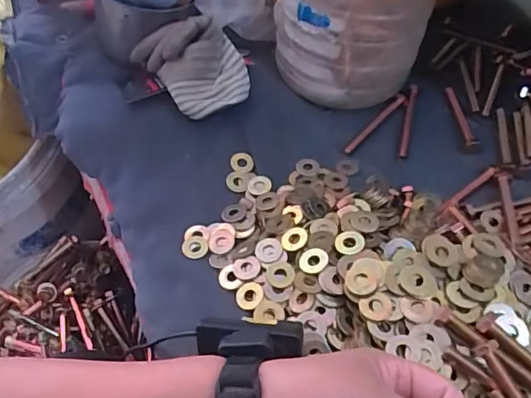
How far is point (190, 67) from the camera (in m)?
0.52
